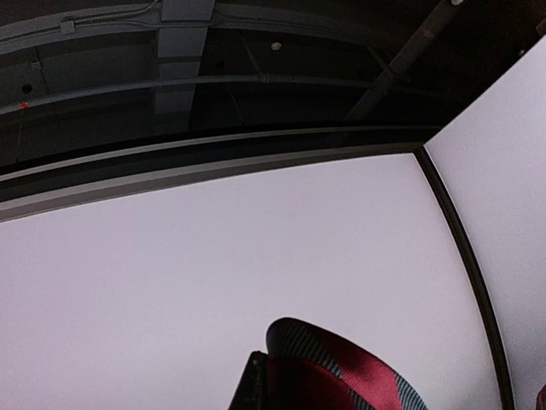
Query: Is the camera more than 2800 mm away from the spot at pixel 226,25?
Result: no
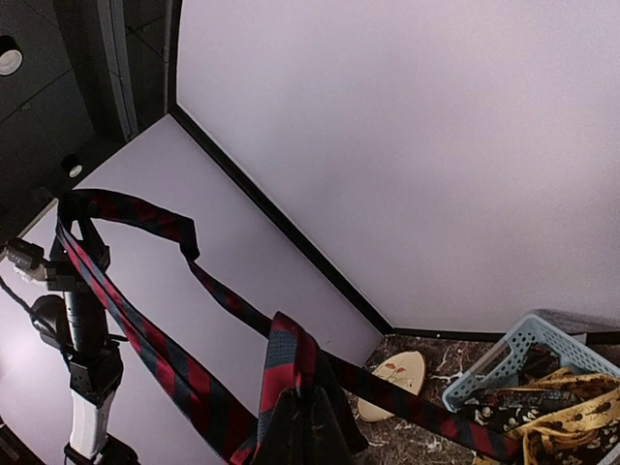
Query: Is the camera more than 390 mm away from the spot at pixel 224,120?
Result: yes
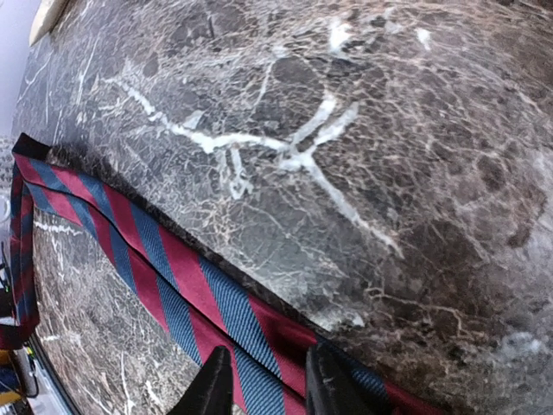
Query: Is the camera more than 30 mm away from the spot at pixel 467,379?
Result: yes
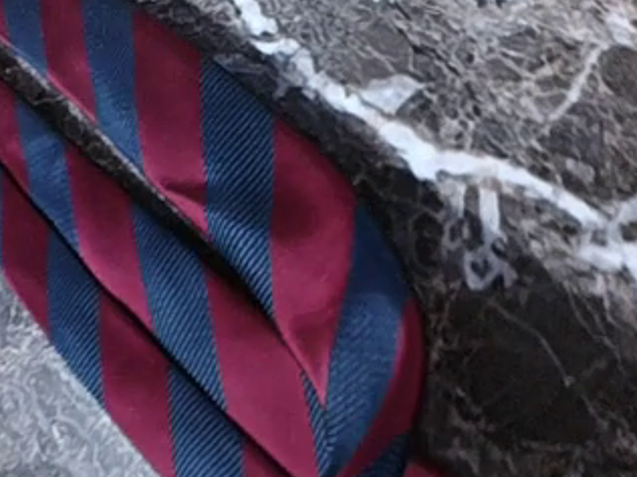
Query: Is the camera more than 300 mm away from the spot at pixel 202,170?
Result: no
